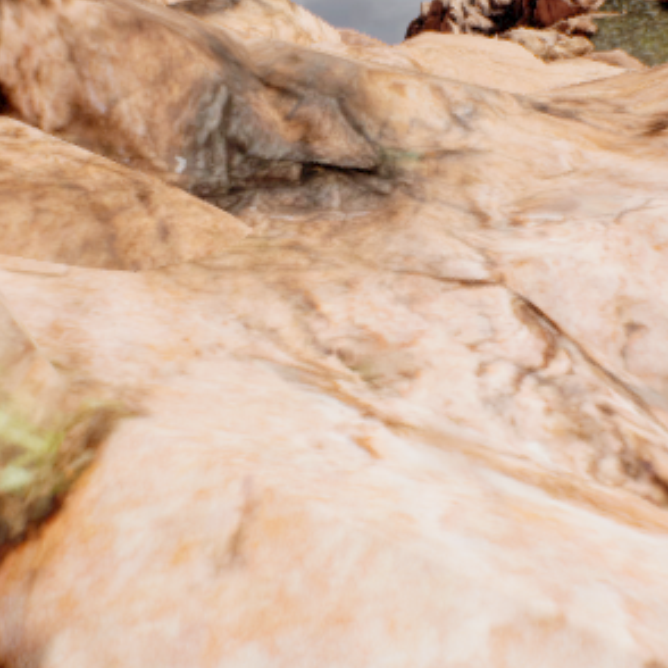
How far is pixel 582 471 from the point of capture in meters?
5.76

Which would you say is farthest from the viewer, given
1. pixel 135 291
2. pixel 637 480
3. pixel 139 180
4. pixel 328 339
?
pixel 139 180

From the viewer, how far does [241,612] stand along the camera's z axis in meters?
4.12

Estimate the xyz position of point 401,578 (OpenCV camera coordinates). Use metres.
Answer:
(0.35, 1.22, 3.96)

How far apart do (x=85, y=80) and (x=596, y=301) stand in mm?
7690

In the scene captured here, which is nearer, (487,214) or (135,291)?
(135,291)

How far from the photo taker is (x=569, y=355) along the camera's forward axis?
7.09 m

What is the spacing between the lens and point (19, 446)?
17.4ft

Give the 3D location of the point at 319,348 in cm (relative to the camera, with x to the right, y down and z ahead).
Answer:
(-14, 10, 730)

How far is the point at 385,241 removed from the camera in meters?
9.09

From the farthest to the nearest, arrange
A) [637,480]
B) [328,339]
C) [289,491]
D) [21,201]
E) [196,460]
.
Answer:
[21,201] → [328,339] → [637,480] → [196,460] → [289,491]

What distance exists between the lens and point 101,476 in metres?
5.05

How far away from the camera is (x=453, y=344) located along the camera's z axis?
729 cm

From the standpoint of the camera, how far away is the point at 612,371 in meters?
7.33

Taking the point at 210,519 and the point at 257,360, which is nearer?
the point at 210,519

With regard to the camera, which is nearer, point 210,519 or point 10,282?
point 210,519

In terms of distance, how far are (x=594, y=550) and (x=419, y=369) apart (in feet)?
9.07

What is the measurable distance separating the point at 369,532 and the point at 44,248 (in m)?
6.05

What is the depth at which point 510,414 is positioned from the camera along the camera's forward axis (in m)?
6.36

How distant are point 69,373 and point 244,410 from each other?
4.73 feet

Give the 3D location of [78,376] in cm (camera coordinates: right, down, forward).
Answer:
(-203, 29, 598)

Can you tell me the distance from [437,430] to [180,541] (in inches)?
92.5

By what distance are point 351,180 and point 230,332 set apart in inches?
154
